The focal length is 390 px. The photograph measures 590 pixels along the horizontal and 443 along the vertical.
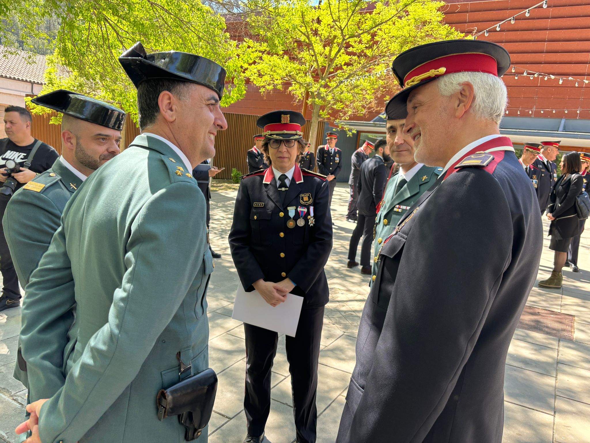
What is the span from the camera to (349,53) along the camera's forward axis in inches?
851

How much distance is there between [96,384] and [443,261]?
3.26 ft

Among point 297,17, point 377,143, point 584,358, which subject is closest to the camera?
point 584,358

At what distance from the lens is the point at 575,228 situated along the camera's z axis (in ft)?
22.9

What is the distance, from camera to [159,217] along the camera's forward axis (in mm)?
1099

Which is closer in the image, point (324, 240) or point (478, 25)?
point (324, 240)

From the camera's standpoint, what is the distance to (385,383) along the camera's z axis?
3.43 feet

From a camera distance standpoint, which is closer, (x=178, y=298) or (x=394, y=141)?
(x=178, y=298)

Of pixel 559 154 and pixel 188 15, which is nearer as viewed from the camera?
pixel 188 15

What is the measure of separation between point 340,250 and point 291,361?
5663mm

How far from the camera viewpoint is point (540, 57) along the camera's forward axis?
862 inches

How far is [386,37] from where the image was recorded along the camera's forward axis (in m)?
13.6

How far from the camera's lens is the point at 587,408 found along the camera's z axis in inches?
130

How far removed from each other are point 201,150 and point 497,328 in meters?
1.12

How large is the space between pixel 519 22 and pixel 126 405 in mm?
27415

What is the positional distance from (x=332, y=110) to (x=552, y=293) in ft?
52.7

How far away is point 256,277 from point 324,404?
129cm

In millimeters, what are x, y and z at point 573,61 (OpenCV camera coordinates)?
(14980, -8585, 21188)

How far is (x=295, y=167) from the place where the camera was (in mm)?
3004

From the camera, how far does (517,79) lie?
21781mm

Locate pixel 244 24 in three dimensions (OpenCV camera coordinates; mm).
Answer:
(-1097, -4260, 8555)

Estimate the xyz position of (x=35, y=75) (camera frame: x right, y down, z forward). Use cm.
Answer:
(-1599, -899, 2425)

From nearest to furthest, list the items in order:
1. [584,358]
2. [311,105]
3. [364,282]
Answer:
[584,358] → [364,282] → [311,105]
